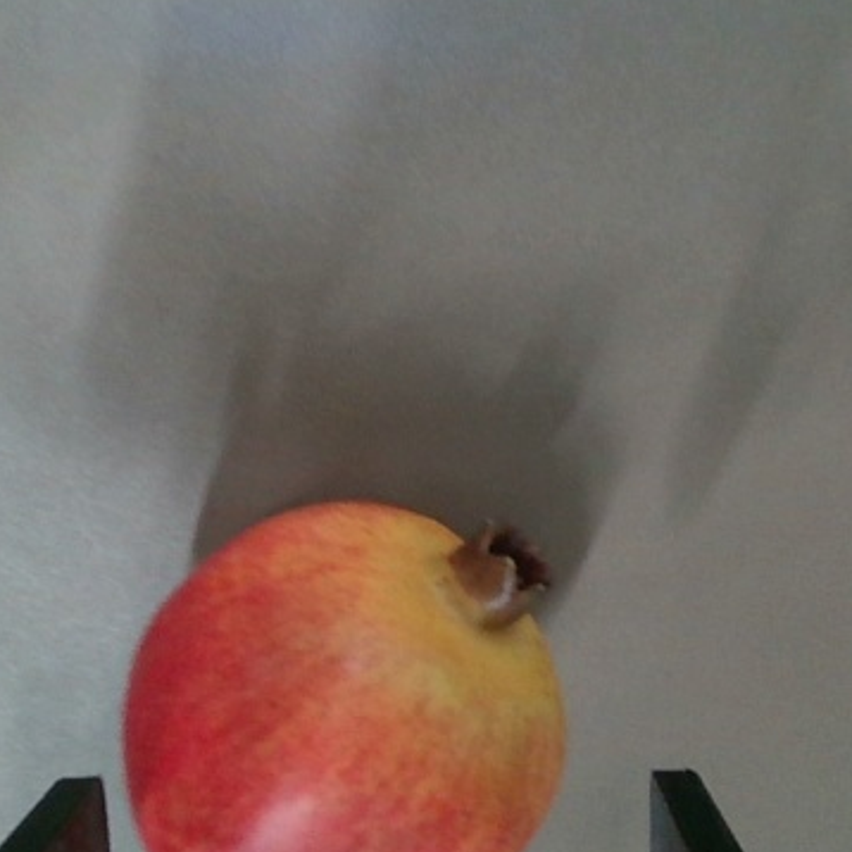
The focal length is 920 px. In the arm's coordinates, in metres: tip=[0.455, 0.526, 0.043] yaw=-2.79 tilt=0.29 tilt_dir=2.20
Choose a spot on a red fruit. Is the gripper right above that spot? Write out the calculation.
Red fruit: pixel (343, 717)
Where the gripper would land: (380, 788)
Gap right in the image ≈ -0.005 m
Gap up in the image ≈ 0.026 m
Image right, in the arm's axes = (cos(yaw), sin(yaw)) = (cos(-2.79), sin(-2.79)) = (-0.939, -0.344)
Image up, in the arm's axes = (-sin(yaw), cos(yaw)) = (0.344, -0.939)
Move = gap right × image right + gap up × image up = -0.005 × (-0.939, -0.344) + 0.026 × (0.344, -0.939) = (0.014, -0.023) m
Target = tip + move = (0.455, 0.526) + (0.014, -0.023) = (0.469, 0.503) m
Length of the move = √(0.014² + (-0.023)²) = 0.027 m
Lined up (within 0.02 m)? 0.027 ≥ 0.02, so no
